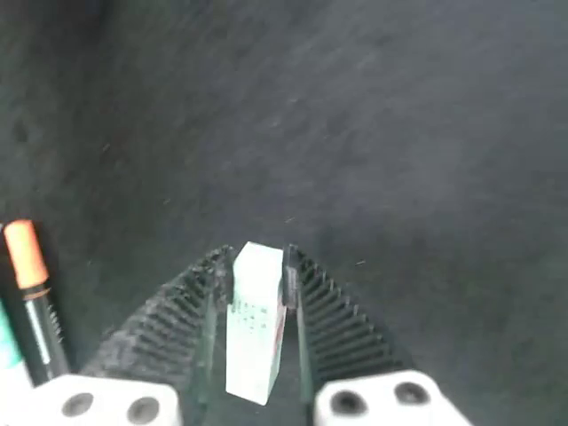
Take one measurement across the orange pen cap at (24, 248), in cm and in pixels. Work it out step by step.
Real span ≈ 3.0 cm
Edges: (16, 220), (35, 286)
Span in pixels = √((35 − 16)² + (286 − 220)²) = 69 px
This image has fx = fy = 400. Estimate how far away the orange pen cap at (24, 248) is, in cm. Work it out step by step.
Distance from the camera = focal length × real span / span in pixels = 400 × 3.0 / 69 = 17.4 cm
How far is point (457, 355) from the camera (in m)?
0.192
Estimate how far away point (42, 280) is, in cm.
17.7
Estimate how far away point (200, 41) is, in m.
0.165
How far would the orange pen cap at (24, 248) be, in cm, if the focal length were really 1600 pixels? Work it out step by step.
Distance from the camera = focal length × real span / span in pixels = 1600 × 3.0 / 69 = 69.6 cm
